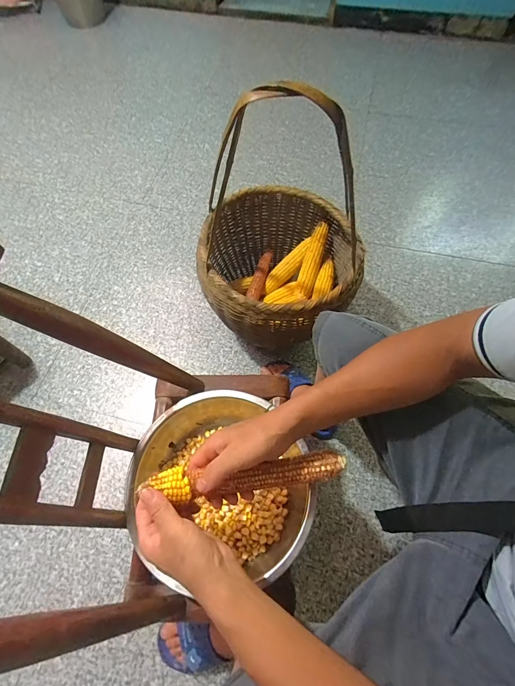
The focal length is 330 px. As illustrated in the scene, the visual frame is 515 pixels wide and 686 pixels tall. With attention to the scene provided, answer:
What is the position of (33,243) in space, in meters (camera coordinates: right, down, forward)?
(-0.791, -0.350, 1.137)

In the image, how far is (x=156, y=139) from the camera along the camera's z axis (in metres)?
1.38

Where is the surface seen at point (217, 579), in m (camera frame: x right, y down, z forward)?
(-0.040, 0.234, 0.314)

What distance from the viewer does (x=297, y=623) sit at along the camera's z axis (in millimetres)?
317

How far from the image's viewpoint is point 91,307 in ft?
3.40

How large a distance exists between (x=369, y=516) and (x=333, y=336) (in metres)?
0.55

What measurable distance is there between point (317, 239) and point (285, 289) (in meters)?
0.16

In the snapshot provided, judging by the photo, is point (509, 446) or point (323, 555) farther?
point (323, 555)

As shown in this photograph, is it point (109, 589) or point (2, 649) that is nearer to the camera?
point (2, 649)

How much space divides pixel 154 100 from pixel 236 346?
125.7 cm

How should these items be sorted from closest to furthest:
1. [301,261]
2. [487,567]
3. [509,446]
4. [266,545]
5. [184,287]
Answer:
[487,567]
[509,446]
[266,545]
[301,261]
[184,287]

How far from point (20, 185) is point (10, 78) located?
752mm

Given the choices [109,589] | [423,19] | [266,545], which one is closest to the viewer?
[266,545]

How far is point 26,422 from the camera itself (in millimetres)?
344

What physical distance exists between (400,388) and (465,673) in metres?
0.29

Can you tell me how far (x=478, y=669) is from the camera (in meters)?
0.33

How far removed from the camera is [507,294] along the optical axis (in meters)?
1.06

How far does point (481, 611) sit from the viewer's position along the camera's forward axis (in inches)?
14.13

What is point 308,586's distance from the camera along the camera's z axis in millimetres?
718

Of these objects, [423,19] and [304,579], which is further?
[423,19]

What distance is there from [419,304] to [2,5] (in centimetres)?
247.5

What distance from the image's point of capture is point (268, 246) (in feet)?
3.33

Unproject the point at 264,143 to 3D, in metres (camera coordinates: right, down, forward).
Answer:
(0.024, -0.822, 1.371)
